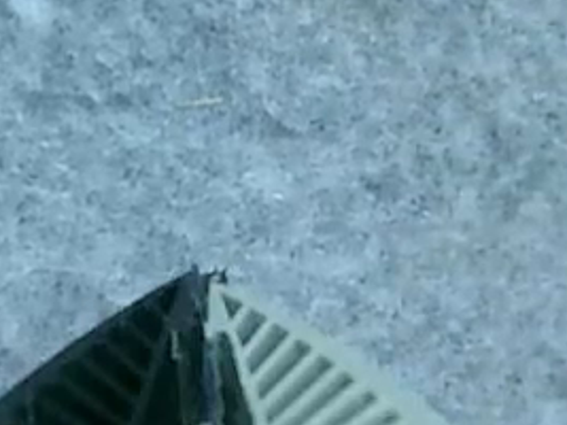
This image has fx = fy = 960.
[request] The point at (440, 411) and the point at (387, 421): which one is nearer to the camera?
[reply] the point at (387, 421)
[request] How far does the camera sit from the point at (243, 256)?
[reply] approx. 5.3 in
[request] Distance of the point at (538, 324) from the lens?
[reply] approx. 5.4 in
[request] Can you tell how far the point at (478, 366) is from the camera?
[reply] approx. 5.5 in
